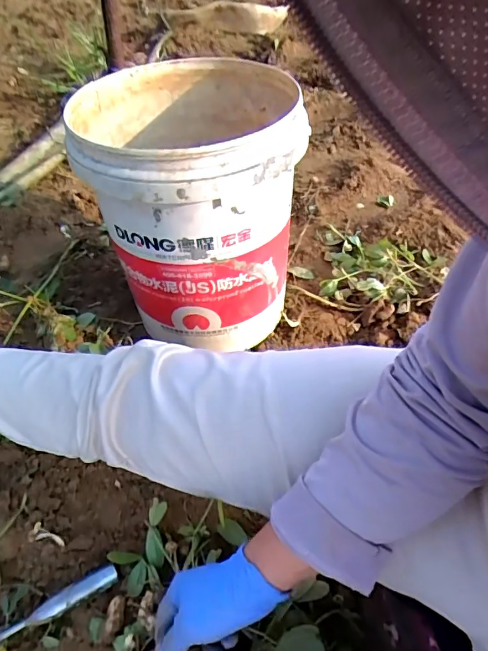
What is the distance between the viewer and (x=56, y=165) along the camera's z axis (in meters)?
1.015

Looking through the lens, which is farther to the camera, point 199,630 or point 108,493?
point 108,493

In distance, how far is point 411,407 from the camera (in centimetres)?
30.7

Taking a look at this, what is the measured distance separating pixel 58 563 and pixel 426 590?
16.32 inches

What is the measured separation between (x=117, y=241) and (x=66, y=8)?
1.499 metres

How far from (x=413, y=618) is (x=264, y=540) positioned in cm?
16.0

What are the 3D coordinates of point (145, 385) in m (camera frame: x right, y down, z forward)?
(-0.098, 0.059, 0.437)

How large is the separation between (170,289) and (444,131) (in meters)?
0.549

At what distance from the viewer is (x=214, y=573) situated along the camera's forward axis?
366 mm

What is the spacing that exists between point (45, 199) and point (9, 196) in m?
0.069

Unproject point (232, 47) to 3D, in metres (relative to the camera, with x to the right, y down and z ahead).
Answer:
(-0.042, -0.977, 1.556)

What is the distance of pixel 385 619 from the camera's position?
17.31 inches

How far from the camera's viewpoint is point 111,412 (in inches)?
17.20

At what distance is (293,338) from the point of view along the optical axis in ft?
2.564

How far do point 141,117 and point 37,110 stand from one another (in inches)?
29.42

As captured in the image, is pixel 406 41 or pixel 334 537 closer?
pixel 406 41

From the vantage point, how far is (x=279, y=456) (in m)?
0.390

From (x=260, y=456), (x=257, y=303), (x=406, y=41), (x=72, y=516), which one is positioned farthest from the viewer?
(x=257, y=303)

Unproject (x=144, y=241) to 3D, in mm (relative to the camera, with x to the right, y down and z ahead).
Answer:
(-129, -109, 572)

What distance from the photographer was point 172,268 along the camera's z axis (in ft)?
1.948

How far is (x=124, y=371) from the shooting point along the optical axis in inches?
17.50

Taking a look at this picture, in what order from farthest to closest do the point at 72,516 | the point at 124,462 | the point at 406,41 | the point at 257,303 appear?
the point at 257,303 > the point at 72,516 > the point at 124,462 > the point at 406,41

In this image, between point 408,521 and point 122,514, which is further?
point 122,514
